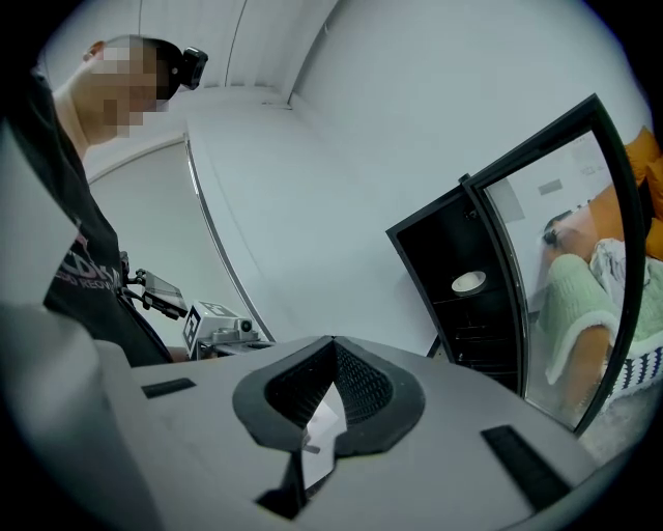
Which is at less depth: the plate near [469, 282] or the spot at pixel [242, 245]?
The plate near [469, 282]
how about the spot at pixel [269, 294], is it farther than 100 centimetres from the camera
No
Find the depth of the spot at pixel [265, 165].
90.6 centimetres
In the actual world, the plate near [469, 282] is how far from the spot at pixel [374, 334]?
57.5 centimetres
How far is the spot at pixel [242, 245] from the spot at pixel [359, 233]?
71.3 centimetres
